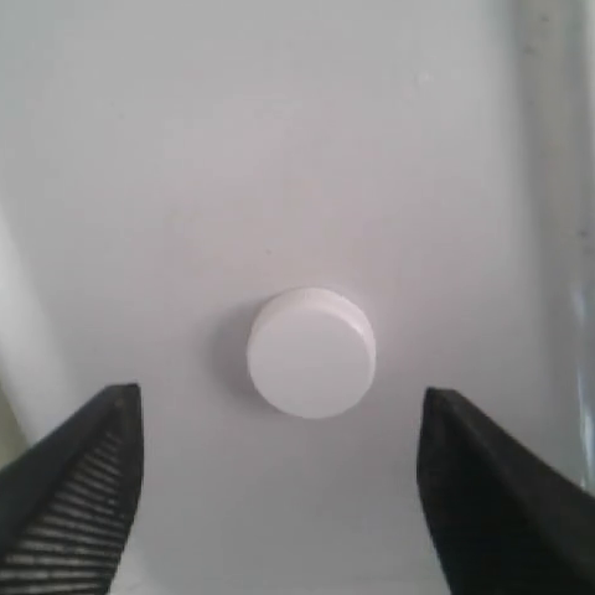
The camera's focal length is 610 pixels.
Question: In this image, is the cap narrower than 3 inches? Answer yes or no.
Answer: yes

